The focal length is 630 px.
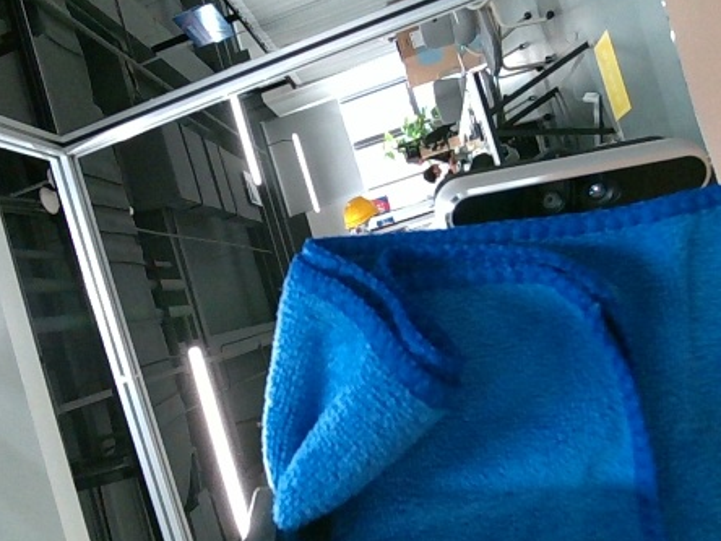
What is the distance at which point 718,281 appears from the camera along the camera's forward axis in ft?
0.52

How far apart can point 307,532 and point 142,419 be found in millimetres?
1222

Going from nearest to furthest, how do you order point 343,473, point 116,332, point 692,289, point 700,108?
point 343,473 → point 692,289 → point 700,108 → point 116,332

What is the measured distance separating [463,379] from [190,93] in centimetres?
109.8

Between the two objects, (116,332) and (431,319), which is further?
(116,332)

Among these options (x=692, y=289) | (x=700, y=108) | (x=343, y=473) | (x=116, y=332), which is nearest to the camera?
(x=343, y=473)

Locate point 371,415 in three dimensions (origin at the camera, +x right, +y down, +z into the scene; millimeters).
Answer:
(2, 30, 130)

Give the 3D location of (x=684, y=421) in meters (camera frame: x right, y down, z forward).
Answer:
(0.080, 0.038, 0.157)

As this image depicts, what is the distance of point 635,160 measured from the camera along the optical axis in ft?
0.69

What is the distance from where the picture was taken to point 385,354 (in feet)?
0.43

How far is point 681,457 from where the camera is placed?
15.6 centimetres

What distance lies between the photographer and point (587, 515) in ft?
0.48

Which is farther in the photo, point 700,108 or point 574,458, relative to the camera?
point 700,108

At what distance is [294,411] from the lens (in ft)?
0.46

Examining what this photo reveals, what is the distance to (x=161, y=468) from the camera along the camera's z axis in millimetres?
1262

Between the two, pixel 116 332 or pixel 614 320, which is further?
pixel 116 332

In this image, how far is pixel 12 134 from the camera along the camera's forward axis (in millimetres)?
1030

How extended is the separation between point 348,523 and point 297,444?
0.071ft

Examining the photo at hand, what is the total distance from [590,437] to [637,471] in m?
0.01

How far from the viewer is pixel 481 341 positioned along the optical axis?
148 mm

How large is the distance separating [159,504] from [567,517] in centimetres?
128.3

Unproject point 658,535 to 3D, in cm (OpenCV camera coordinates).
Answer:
(6.8, 6.0, 14.3)

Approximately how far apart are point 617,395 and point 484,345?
0.03m
